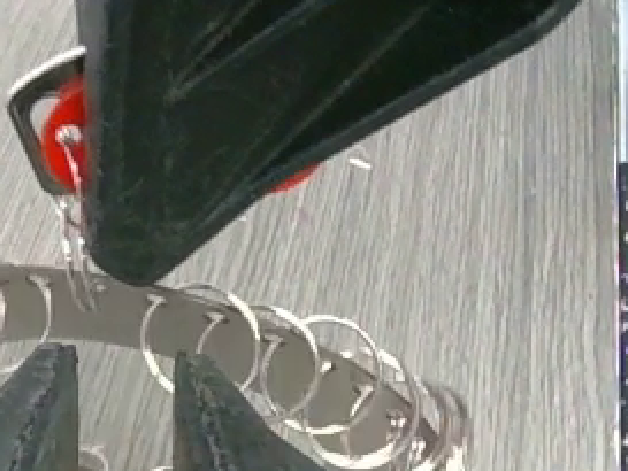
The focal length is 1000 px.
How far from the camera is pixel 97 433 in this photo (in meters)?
0.31

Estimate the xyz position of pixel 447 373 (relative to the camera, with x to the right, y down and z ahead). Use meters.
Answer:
(0.042, 0.045, 0.339)

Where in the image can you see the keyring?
(152, 348)

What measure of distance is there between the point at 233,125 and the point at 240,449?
0.188 ft

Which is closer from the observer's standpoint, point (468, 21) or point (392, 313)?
point (468, 21)

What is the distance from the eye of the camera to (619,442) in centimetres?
33.4

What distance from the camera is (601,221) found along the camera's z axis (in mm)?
391

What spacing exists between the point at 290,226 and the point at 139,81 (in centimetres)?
23.8

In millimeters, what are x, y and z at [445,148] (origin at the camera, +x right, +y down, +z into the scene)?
(49, -34, 404)

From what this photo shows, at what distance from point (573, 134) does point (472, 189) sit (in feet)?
0.18

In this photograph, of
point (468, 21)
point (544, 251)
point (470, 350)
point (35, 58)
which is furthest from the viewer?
point (35, 58)

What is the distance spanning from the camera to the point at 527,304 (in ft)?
1.19

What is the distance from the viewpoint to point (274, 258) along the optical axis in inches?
14.10

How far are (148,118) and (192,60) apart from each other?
1.0 cm

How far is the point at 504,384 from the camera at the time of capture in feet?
1.11

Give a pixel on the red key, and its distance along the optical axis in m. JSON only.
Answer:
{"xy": [51, 132], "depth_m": 0.144}

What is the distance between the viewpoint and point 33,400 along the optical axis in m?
0.11

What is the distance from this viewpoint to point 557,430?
0.33 meters

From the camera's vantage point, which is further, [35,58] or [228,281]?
[35,58]
